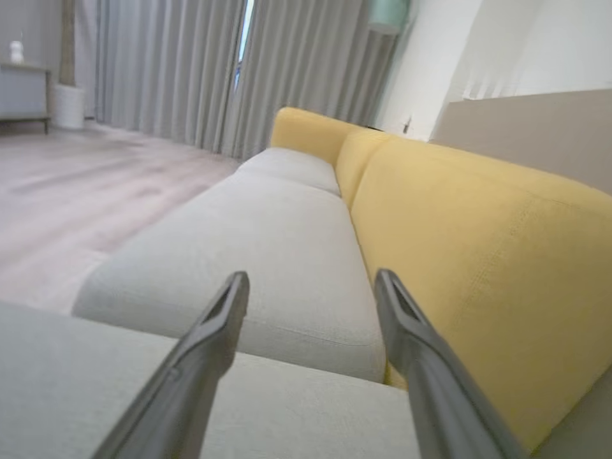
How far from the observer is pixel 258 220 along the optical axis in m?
0.851

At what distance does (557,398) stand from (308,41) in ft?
11.262

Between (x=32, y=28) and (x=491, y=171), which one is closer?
(x=491, y=171)

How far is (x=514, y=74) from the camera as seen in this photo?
1.484 meters

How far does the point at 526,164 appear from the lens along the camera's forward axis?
2.839ft

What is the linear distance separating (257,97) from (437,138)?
229.6cm

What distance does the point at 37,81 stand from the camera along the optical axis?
226.4cm

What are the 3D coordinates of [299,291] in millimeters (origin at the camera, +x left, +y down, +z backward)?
(12, 119, -602)

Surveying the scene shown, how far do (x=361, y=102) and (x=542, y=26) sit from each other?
2039mm

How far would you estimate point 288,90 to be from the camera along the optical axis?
10.866 ft

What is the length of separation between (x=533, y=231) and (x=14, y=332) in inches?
25.26

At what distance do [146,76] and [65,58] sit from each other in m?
0.730

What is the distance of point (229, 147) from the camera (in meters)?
3.493

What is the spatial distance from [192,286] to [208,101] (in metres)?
3.264

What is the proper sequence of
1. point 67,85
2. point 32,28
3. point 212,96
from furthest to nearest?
point 212,96, point 67,85, point 32,28

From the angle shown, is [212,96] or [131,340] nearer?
[131,340]

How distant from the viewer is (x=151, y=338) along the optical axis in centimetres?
37.8

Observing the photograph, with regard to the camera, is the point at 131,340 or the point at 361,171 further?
the point at 361,171

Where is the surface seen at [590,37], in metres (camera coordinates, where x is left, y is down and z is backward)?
(-0.995, -0.676, -1.097)

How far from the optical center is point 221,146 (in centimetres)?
351.1

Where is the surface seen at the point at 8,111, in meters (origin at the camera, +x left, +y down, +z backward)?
(1.995, -0.793, -2.097)

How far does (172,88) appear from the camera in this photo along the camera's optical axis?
334.1 centimetres

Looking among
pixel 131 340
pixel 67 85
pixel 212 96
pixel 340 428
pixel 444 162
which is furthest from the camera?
pixel 212 96
